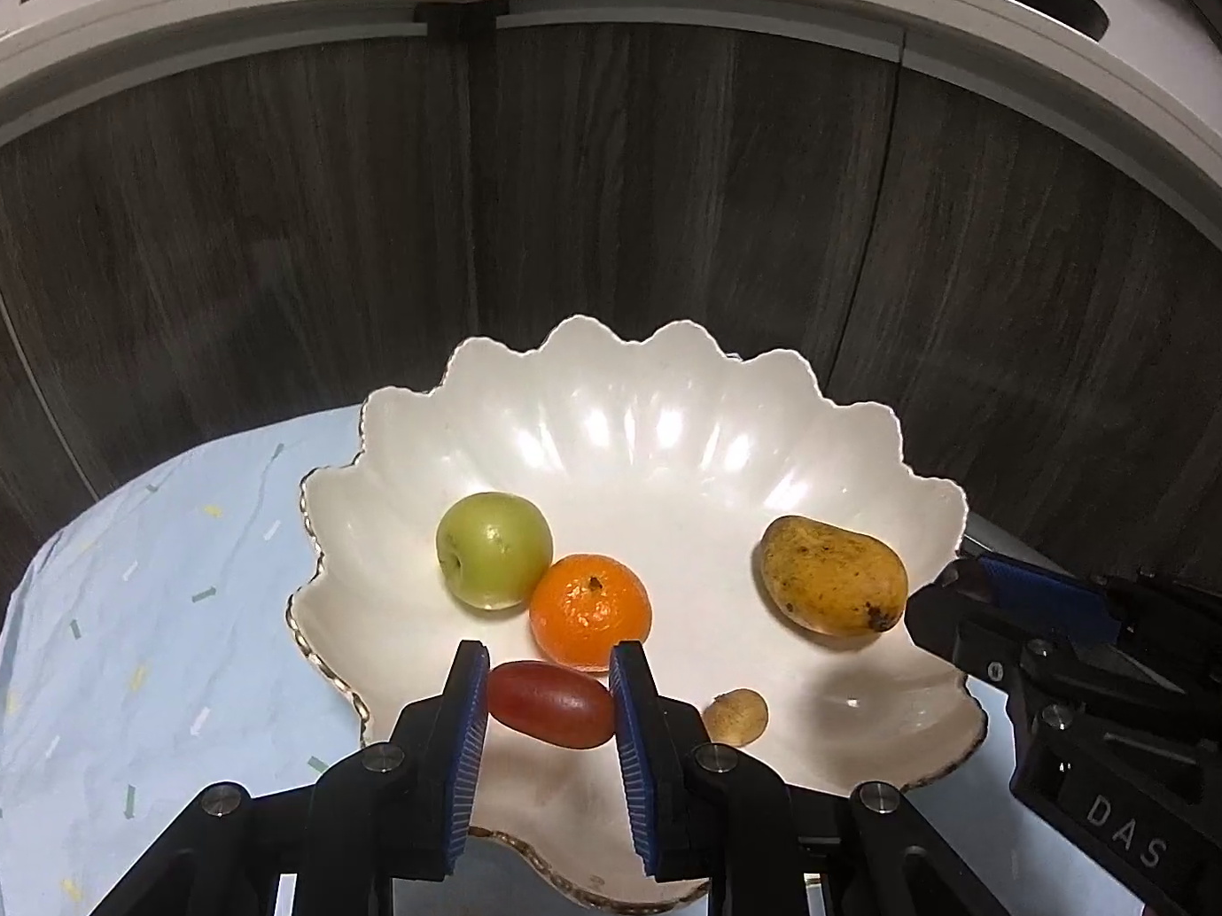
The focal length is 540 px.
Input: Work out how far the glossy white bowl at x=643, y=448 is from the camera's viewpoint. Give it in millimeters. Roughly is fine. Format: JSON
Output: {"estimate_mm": 298}
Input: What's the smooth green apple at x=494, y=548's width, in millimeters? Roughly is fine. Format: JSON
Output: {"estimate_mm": 47}
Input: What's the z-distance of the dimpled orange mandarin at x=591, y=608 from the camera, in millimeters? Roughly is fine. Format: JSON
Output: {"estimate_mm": 197}
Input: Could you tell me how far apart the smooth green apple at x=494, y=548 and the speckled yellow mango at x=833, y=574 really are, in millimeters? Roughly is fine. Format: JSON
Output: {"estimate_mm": 140}
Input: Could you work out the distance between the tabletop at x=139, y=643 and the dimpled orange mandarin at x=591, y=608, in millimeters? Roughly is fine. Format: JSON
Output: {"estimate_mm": 227}
